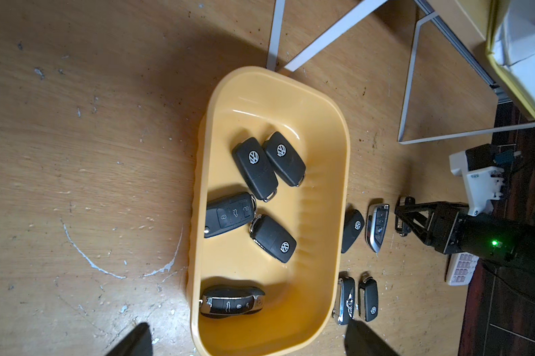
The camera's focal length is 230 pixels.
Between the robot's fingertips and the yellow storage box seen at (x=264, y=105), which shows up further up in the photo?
the yellow storage box seen at (x=264, y=105)
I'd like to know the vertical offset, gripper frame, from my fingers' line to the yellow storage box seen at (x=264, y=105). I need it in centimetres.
up 6.7 cm
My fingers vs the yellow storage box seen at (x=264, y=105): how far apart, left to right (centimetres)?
right 2.0 cm
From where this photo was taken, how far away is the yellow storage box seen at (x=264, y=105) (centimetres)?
approx. 24.5 cm
